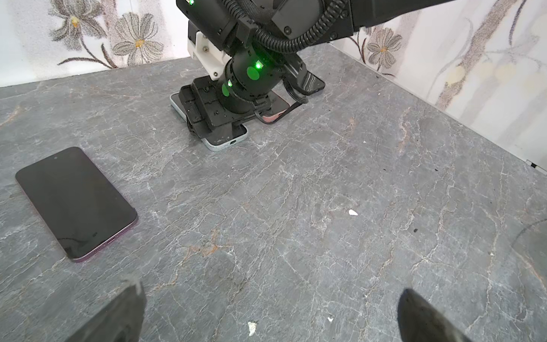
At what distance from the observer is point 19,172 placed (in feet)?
0.973

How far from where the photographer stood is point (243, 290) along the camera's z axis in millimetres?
270

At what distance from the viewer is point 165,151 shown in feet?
1.215

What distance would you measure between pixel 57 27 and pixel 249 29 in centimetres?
43.4

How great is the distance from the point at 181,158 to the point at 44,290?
0.192 meters

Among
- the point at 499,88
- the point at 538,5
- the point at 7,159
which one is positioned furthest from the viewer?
the point at 499,88

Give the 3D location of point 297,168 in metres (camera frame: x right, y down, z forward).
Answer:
(0.038, -0.005, 0.397)

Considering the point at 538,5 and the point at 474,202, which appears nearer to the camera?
the point at 474,202

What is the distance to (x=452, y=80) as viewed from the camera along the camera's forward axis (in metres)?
0.644

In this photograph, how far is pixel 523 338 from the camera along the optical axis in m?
0.290

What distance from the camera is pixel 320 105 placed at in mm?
526

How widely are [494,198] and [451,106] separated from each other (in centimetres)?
33.0

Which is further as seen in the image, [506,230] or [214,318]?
[506,230]

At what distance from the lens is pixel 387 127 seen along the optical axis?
20.32 inches

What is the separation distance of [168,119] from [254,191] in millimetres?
194

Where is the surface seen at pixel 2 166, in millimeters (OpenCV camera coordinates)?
(-335, -6, 309)

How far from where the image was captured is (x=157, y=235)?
28.9 centimetres

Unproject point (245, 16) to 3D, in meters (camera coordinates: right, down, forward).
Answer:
(-0.026, -0.132, 0.222)

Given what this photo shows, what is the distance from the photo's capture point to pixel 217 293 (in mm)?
263

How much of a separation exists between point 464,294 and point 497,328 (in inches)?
1.49

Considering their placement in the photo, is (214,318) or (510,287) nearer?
(214,318)

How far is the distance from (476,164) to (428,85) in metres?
0.295

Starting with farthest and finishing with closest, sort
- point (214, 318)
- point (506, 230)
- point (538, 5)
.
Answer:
point (538, 5)
point (506, 230)
point (214, 318)
